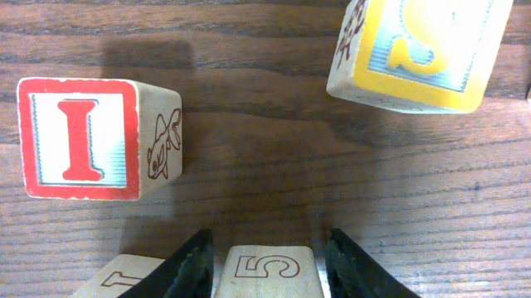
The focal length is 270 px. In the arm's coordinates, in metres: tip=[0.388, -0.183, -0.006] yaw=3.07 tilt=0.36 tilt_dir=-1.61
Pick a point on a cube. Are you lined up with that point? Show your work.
Cube: at (102, 124)
Where the gripper would land: (264, 244)
Gap right in the image ≈ -0.038 m
Gap up in the image ≈ 0.042 m
Image right, in the arm's axes = (cos(yaw), sin(yaw)) = (cos(3.07), sin(3.07)) = (-0.997, 0.072)
Image up, in the arm's axes = (-sin(yaw), cos(yaw)) = (-0.072, -0.997)
Move = gap right × image right + gap up × image up = -0.038 × (-0.997, 0.072) + 0.042 × (-0.072, -0.997) = (0.035, -0.045) m
New position = tip + move = (0.388, -0.183) + (0.035, -0.045) = (0.423, -0.228) m
Distance to move = √(0.035² + (-0.045)²) = 0.057 m
Lined up (within 0.02 m)? 0.057 ≥ 0.02, so no
